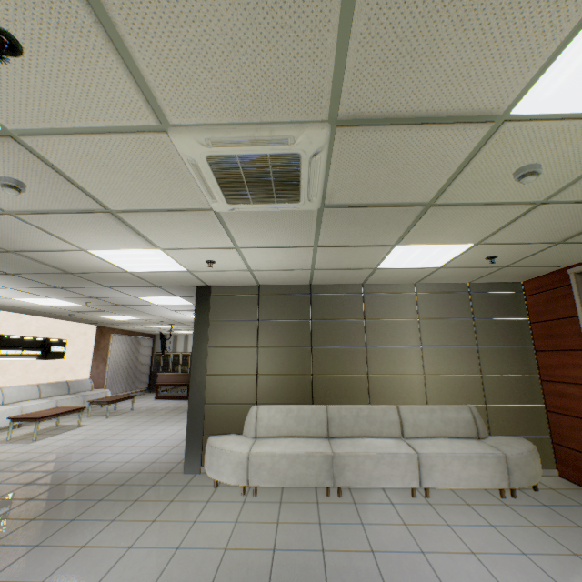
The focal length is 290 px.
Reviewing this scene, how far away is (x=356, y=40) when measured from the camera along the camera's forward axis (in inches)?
50.8

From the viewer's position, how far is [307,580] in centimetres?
257

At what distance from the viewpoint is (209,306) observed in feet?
18.3

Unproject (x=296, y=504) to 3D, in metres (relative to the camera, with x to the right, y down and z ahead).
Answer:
(0.08, 2.86, 3.90)

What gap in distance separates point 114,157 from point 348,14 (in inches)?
67.3

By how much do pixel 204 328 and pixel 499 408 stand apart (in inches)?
214

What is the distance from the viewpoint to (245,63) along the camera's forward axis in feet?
4.55

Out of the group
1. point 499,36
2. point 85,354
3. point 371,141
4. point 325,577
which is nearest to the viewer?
point 499,36

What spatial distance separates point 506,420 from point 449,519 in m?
2.39

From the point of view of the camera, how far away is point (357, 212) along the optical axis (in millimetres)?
2822

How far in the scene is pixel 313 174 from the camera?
2.14 m

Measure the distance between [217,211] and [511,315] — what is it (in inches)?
220

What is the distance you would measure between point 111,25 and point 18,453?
323 inches

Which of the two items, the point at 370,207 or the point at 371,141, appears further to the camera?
the point at 370,207

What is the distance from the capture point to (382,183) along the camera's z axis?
2.35m

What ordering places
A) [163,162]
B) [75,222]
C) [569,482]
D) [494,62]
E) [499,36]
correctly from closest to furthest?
[499,36] → [494,62] → [163,162] → [75,222] → [569,482]

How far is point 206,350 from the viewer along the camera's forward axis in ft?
17.7

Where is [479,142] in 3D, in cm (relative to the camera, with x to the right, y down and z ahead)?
(125, -98, 192)

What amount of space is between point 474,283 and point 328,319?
287 cm

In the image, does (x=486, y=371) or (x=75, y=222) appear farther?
(x=486, y=371)

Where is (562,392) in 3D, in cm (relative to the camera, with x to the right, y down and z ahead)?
(438, 163, 469)

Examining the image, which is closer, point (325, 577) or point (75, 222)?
point (325, 577)

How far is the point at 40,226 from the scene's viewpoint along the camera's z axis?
10.2 feet
